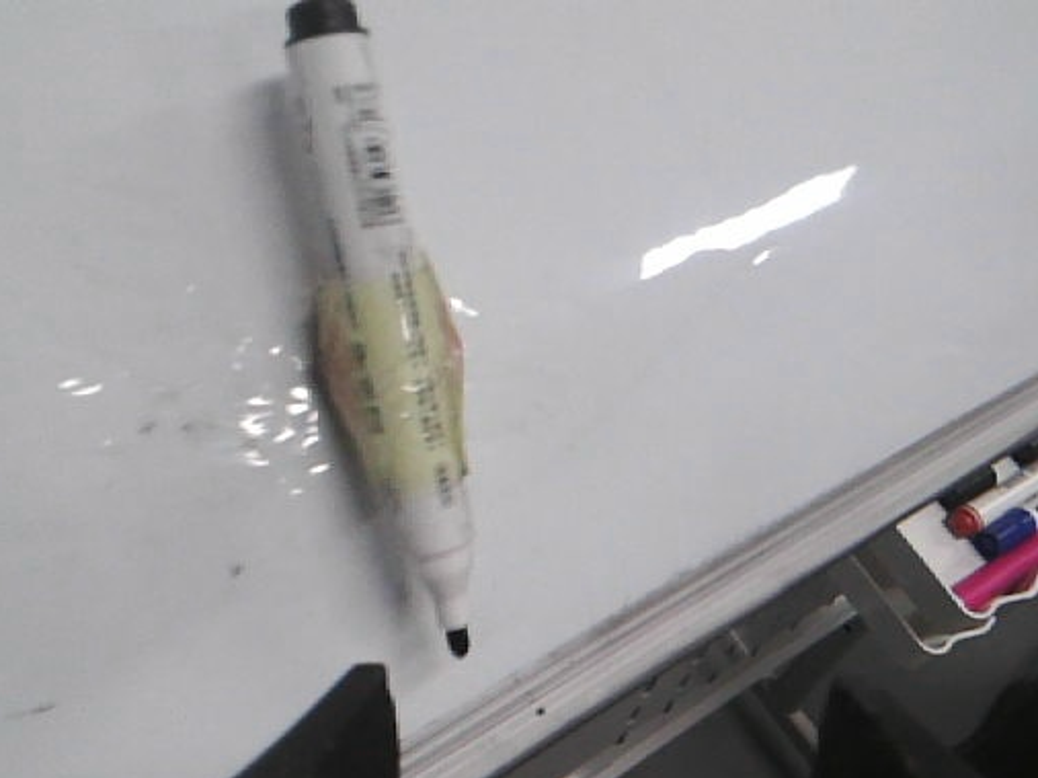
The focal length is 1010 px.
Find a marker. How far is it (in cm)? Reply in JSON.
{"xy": [396, 395], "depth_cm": 20.0}
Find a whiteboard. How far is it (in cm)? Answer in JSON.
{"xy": [747, 245], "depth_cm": 27.3}
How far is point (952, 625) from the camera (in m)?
0.486
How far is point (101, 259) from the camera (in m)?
0.190
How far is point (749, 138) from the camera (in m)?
0.270
